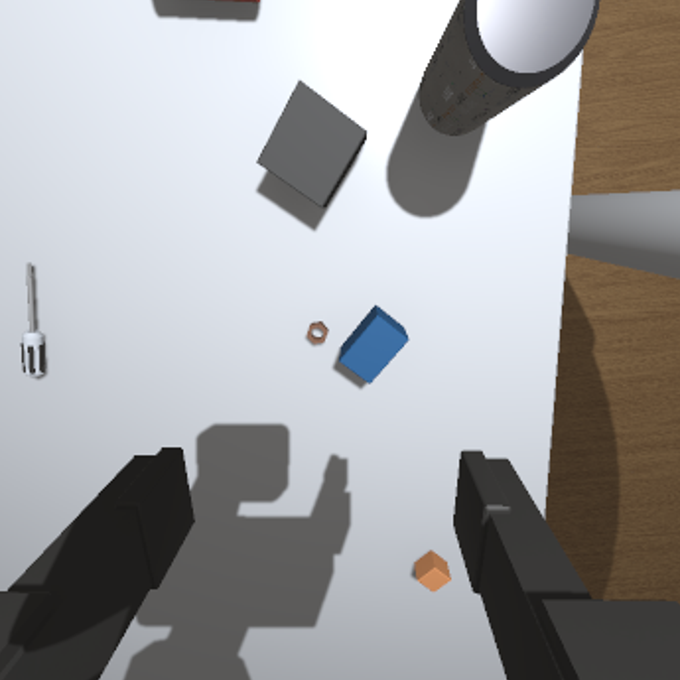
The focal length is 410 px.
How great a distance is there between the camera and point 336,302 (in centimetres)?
33.7

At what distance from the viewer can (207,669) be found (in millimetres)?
484

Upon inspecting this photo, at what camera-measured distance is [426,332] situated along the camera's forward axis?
341mm

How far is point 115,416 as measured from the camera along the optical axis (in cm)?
38.0

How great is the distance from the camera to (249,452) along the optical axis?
38.5cm

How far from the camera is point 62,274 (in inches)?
13.46

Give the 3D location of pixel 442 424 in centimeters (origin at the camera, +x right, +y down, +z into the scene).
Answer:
(9.8, 8.1, 36.7)

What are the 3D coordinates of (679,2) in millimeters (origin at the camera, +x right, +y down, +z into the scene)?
(653, -637, 787)

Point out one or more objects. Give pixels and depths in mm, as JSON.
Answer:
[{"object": "block", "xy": [373, 343], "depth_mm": 308}, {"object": "can", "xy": [513, 26], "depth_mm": 164}, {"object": "nut", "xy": [318, 340], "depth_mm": 339}, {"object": "screwdriver", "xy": [32, 338], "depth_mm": 345}]

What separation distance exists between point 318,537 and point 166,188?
35.0 centimetres

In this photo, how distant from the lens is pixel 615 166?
875 mm

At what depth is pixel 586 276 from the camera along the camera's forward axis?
946mm
